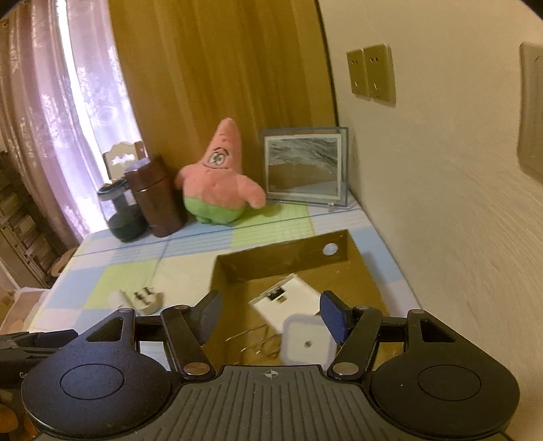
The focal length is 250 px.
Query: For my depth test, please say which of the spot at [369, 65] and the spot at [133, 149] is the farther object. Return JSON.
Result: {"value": "spot at [133, 149]"}
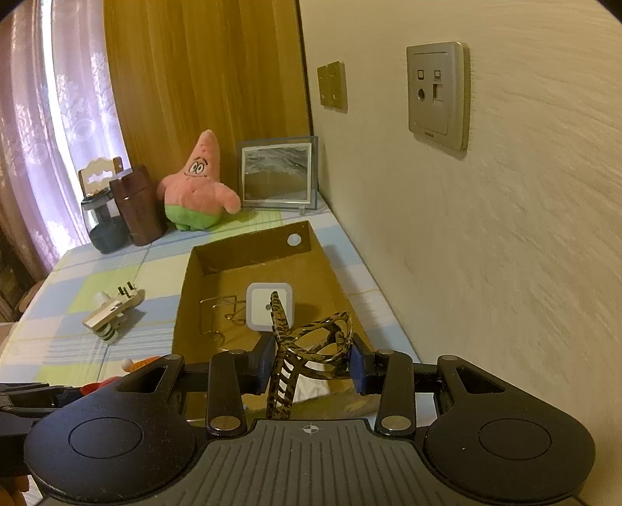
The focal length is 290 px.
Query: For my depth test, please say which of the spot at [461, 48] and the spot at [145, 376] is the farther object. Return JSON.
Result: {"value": "spot at [461, 48]"}
